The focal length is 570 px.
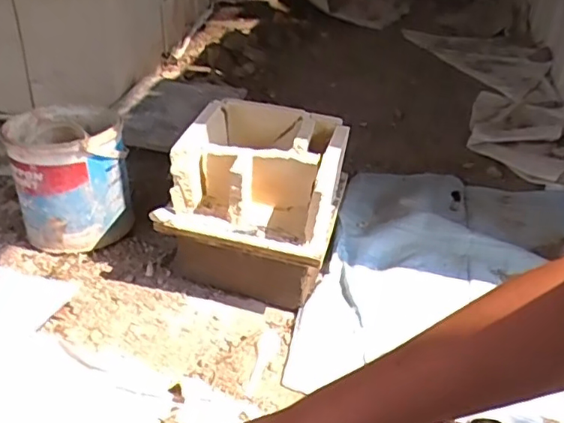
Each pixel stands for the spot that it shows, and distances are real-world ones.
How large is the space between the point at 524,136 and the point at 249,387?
953 millimetres

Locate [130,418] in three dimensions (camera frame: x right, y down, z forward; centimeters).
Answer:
(-17.3, 23.7, 64.9)

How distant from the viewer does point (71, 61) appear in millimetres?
1217

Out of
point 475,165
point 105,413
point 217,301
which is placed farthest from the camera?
point 475,165

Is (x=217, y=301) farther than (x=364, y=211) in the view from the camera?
No

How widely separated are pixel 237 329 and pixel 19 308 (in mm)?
303

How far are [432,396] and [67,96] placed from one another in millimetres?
1121

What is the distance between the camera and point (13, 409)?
0.651m

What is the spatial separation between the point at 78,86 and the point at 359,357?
880 mm

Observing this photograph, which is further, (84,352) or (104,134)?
(104,134)

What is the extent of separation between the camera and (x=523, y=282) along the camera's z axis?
40.6cm

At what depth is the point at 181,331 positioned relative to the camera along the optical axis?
77.8 centimetres

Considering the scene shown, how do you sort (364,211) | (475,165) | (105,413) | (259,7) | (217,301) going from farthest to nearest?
(259,7) > (475,165) > (364,211) > (217,301) > (105,413)

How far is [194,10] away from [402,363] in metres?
1.597

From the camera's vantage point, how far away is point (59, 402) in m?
0.667

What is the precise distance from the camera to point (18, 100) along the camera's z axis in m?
1.263

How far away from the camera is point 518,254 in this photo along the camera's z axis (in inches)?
36.71

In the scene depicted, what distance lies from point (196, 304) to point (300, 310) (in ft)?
0.494

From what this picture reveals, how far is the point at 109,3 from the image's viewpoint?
1169mm

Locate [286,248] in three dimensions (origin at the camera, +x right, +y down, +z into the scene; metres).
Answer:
(0.007, 0.050, 0.760)

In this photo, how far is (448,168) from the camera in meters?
1.204

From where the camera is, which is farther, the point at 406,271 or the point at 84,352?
the point at 406,271

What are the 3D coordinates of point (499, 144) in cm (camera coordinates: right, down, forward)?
(48.9, -15.0, 126.8)
